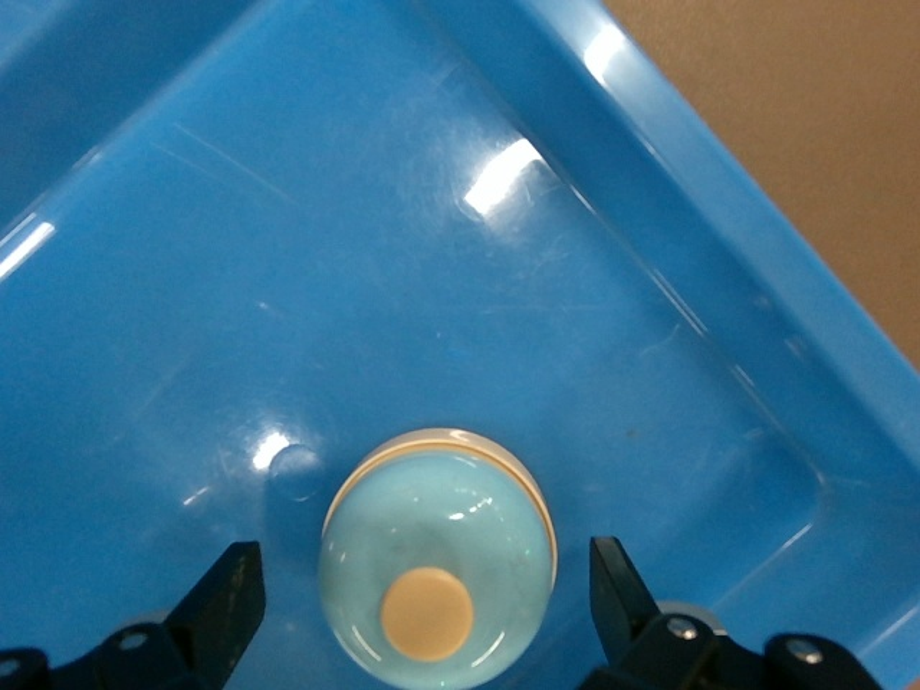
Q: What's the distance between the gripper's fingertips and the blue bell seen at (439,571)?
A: 3.2 centimetres
